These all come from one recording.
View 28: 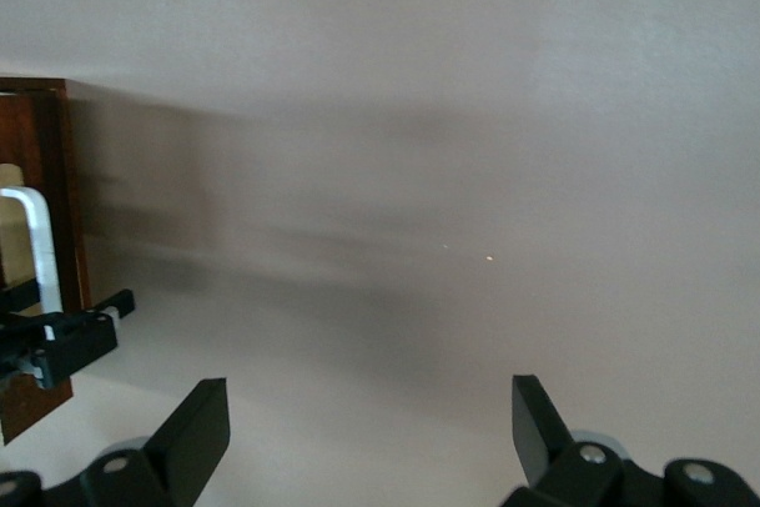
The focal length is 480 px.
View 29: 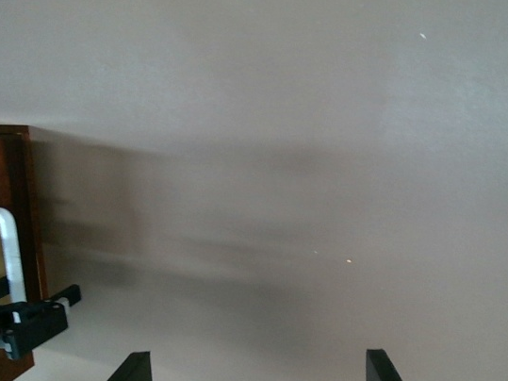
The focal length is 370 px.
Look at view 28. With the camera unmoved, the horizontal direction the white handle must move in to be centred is right.
